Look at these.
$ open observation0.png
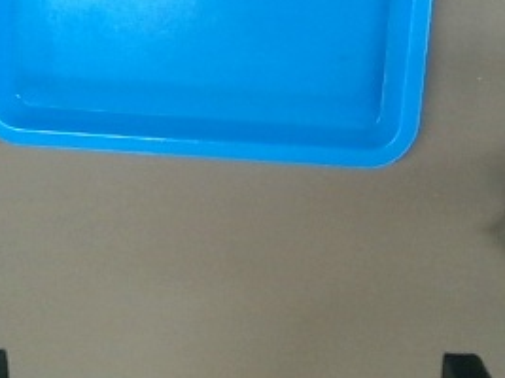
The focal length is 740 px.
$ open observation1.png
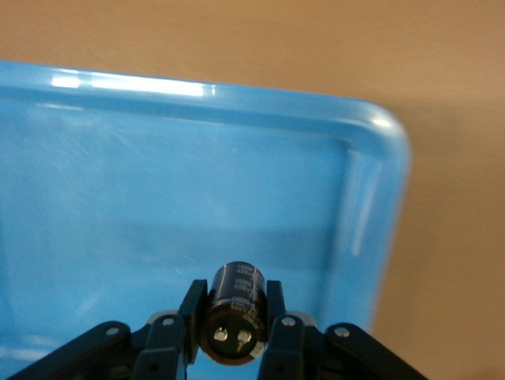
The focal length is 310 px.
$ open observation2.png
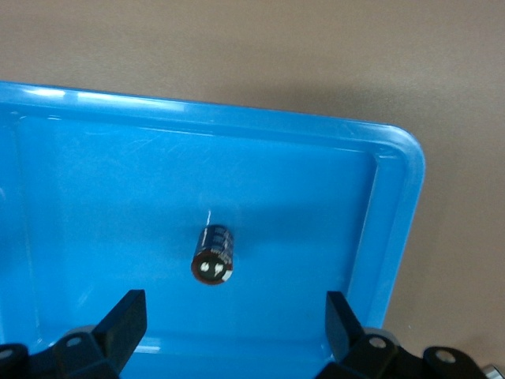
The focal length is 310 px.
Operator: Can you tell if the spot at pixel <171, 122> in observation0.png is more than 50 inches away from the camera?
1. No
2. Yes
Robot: 1. No
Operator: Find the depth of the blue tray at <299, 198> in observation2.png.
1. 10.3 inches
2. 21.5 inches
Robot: 1. 10.3 inches
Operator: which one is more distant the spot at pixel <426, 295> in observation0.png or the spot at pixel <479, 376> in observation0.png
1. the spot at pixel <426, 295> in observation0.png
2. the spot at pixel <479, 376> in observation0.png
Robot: 1. the spot at pixel <426, 295> in observation0.png
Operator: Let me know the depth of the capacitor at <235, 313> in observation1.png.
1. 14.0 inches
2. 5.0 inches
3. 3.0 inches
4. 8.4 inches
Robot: 2. 5.0 inches
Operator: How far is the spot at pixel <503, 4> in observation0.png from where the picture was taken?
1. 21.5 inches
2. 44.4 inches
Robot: 1. 21.5 inches
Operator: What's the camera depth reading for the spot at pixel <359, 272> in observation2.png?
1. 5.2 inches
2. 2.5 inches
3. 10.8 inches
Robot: 3. 10.8 inches
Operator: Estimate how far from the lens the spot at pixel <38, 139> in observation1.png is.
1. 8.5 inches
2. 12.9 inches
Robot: 1. 8.5 inches
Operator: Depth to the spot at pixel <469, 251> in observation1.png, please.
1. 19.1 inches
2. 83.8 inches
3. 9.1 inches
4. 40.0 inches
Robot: 3. 9.1 inches
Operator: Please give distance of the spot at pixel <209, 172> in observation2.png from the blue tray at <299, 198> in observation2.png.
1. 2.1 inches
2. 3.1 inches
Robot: 2. 3.1 inches
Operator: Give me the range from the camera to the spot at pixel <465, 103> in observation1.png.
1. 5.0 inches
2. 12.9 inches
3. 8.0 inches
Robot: 3. 8.0 inches
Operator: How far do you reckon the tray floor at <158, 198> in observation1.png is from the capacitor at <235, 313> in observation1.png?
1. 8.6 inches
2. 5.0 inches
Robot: 2. 5.0 inches
